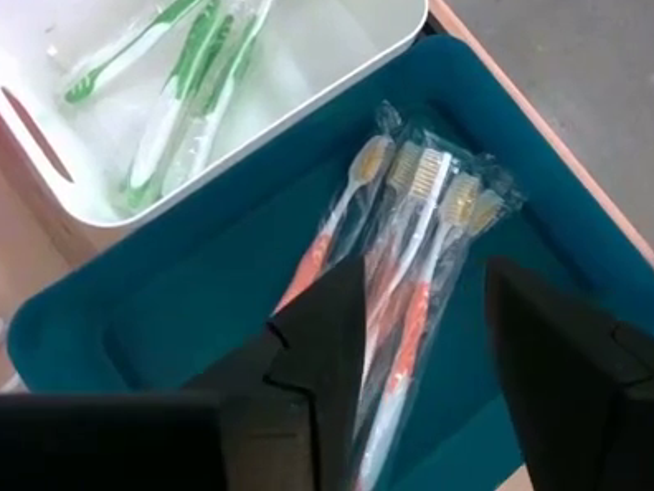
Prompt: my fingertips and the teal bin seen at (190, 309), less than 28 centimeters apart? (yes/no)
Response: yes

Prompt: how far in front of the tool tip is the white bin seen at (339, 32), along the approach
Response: The white bin seen at (339, 32) is 26.0 centimeters ahead.

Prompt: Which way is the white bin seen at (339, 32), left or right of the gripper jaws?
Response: The answer is left.

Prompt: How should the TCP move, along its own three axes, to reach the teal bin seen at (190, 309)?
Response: Measured from the fingertips in the gripper's own frame, the teal bin seen at (190, 309) lies 11.7 centimeters left, 10.7 centimeters down and 15.7 centimeters forward.

